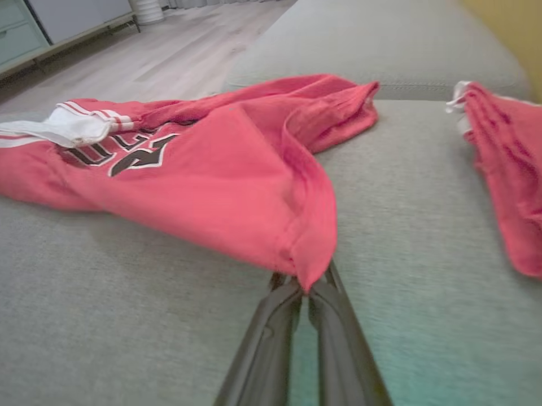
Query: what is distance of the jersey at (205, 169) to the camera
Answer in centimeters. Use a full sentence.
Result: From the lens, the jersey at (205, 169) is about 18.5 cm away.
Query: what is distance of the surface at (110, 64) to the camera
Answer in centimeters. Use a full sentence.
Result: From the lens, the surface at (110, 64) is about 202.5 cm away.
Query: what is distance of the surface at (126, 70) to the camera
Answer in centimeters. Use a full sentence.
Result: From the lens, the surface at (126, 70) is about 186.8 cm away.
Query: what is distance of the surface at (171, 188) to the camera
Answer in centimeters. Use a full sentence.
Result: From the lens, the surface at (171, 188) is about 17.2 cm away.
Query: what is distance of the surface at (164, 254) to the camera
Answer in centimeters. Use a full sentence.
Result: From the lens, the surface at (164, 254) is about 18.0 cm away.
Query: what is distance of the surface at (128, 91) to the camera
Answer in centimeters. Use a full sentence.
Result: From the lens, the surface at (128, 91) is about 158.8 cm away.
